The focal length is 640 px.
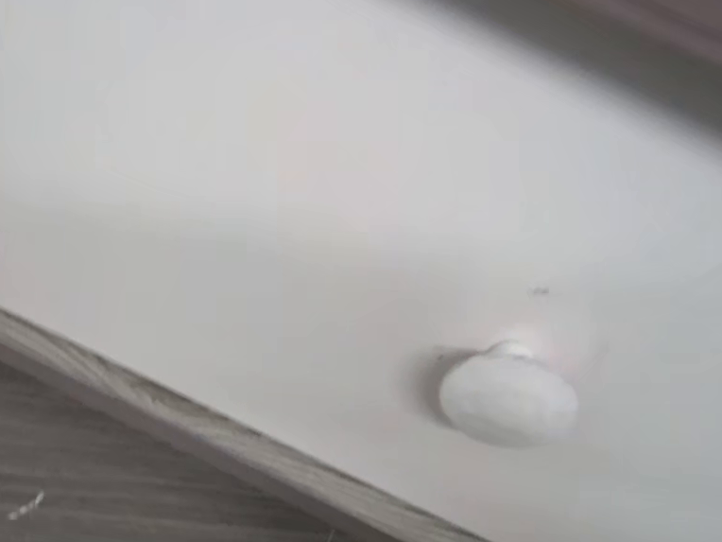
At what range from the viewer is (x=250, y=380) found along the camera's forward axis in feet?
0.569

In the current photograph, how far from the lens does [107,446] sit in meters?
0.192

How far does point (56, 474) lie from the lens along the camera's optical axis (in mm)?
181

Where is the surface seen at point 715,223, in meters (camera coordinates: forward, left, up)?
(0.113, -0.055, 0.006)

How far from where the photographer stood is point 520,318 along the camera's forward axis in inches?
5.28

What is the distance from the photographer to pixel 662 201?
112 mm

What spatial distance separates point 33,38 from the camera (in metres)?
0.124

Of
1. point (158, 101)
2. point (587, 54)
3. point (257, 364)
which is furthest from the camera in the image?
point (257, 364)

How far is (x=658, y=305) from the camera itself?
0.125 m

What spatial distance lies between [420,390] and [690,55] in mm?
87

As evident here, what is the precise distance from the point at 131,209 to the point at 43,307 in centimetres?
5.7

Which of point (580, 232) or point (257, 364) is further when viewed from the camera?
point (257, 364)

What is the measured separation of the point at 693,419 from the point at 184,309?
11.8 centimetres

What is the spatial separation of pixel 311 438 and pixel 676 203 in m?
0.111

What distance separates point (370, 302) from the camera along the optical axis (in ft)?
0.472

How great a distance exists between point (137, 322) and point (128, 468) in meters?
0.051

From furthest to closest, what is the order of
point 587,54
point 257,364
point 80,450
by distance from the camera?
1. point 80,450
2. point 257,364
3. point 587,54

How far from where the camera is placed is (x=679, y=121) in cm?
10.4

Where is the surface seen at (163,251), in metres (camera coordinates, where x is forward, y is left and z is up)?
(0.151, 0.049, 0.004)

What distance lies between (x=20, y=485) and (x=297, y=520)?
0.087m

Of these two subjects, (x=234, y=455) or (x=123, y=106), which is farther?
(x=234, y=455)

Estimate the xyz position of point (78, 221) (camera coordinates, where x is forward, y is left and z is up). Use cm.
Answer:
(15.2, 7.0, 1.1)

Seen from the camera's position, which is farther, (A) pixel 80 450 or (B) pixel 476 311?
(A) pixel 80 450
